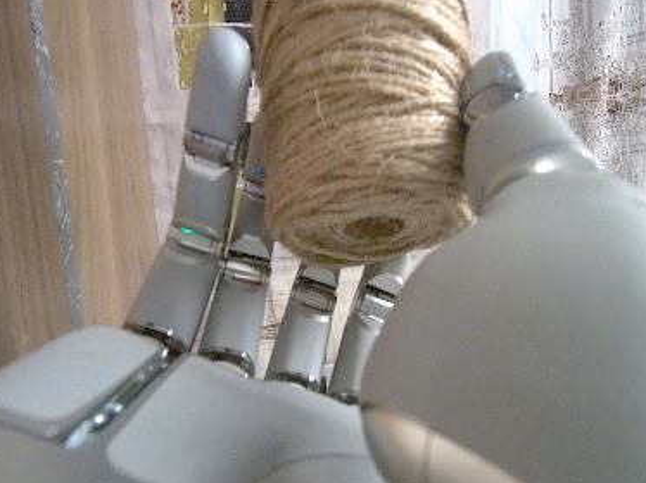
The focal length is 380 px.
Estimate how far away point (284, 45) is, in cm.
9.8
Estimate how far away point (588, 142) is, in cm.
60.4
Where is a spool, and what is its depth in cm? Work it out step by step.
Pixel: (358, 104)
Endpoints: (260, 116), (461, 114)
Size in the image = √((461 - 260)² + (116 - 114)²) = 201 px
Real size ≈ 5.1 cm
Distance = focal length · real size / size in the image = 380 · 5.1 / 201 = 9.6 cm
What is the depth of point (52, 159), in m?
0.249
